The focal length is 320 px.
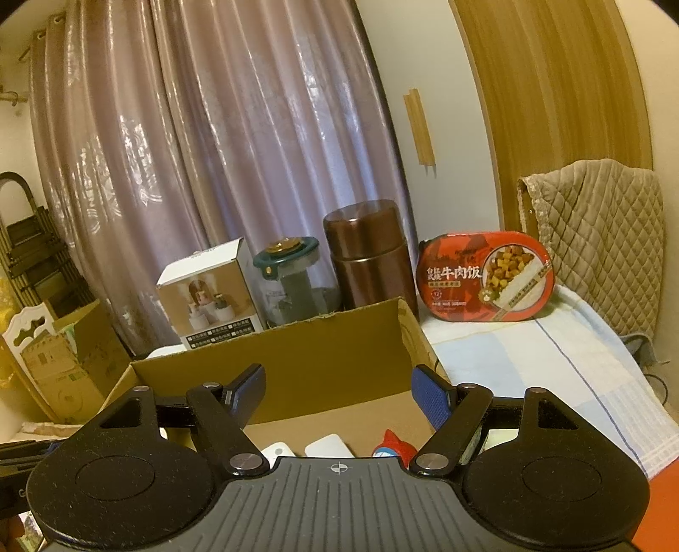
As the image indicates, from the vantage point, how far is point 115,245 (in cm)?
132.3

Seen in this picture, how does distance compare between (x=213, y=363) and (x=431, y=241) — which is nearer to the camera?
(x=213, y=363)

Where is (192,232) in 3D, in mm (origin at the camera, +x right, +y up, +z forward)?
(-676, 285, 1332)

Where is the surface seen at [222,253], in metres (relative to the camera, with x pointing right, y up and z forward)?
(-0.172, 0.060, 0.441)

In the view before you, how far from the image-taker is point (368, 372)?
345 mm

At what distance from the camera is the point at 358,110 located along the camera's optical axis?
114.0 centimetres

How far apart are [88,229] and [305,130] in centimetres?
125.3

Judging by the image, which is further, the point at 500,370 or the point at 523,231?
the point at 523,231

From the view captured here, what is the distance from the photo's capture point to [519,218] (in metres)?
0.492

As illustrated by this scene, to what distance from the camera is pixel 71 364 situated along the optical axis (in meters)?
0.775

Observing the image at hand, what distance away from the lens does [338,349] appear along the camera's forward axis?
329 millimetres

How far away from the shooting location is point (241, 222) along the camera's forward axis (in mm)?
1289

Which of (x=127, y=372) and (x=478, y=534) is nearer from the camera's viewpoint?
(x=478, y=534)

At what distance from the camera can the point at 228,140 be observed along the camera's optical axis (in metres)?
1.154

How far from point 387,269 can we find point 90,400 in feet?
3.688

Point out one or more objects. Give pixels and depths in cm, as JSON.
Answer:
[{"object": "red oval beef-rice meal box", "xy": [486, 275], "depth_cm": 41.8}, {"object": "quilted beige cover", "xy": [603, 237], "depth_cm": 43.6}]

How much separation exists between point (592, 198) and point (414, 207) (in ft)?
2.725

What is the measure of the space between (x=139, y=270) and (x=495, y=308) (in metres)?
1.574
